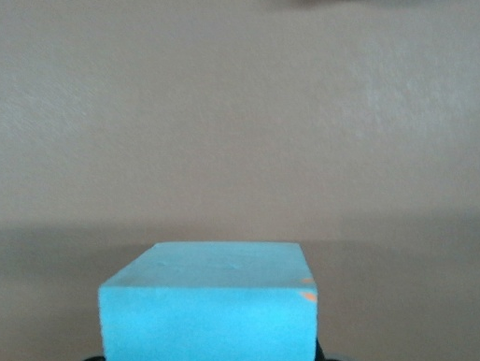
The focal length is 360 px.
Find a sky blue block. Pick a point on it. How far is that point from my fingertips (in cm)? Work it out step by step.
Where the fingertips would meet: pixel (225, 343), depth ~ 16.4 cm
Sky blue block: pixel (219, 313), depth ~ 9.3 cm
Ahead = object depth - fingertip depth = 9.3 - 16.4 = -7.1 cm
Right of the fingertips ~ 0.3 cm
Down from the fingertips ~ -3.5 cm
Distance = sqrt(ahead**2 + right**2 + down**2) = sqrt((-7.1)**2 + 0.3**2 + (-3.5)**2) = 7.9 cm
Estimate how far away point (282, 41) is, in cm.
19.7
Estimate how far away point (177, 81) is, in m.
0.199
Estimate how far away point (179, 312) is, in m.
0.093
